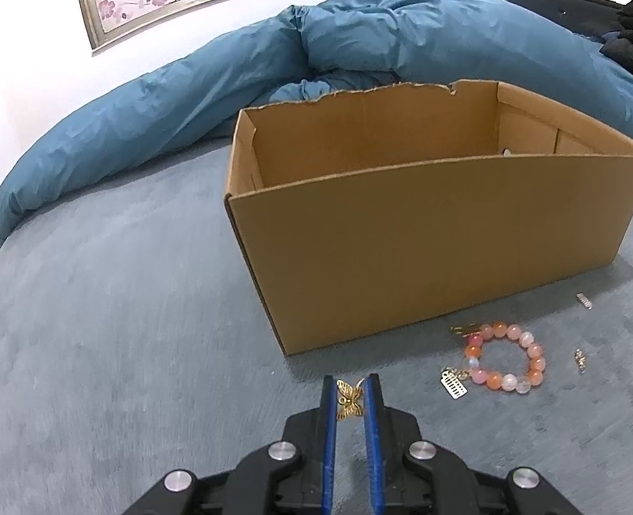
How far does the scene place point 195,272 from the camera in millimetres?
298

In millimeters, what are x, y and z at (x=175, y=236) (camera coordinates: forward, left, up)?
(364, 163, 29)

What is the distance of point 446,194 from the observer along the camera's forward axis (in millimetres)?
150

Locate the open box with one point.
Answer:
(432, 233)

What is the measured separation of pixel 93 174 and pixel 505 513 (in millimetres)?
770

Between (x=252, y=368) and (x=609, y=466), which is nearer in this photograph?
(x=609, y=466)

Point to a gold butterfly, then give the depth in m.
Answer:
(348, 398), 0.110 m

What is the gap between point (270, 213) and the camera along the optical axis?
0.474 feet

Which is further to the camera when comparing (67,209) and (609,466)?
(67,209)

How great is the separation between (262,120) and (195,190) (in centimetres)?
18.9

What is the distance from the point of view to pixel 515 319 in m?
0.20

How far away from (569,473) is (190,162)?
66.8 cm

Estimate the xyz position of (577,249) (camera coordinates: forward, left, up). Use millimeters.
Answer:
(194, -192, 14)

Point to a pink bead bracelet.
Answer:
[505, 357]

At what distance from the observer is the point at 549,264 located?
0.20m

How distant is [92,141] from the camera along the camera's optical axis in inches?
20.90

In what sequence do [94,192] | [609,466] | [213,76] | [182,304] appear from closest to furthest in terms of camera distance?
1. [609,466]
2. [182,304]
3. [213,76]
4. [94,192]

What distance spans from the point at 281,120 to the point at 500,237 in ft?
0.80

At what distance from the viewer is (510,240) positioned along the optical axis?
17.6 cm

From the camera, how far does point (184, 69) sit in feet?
1.72
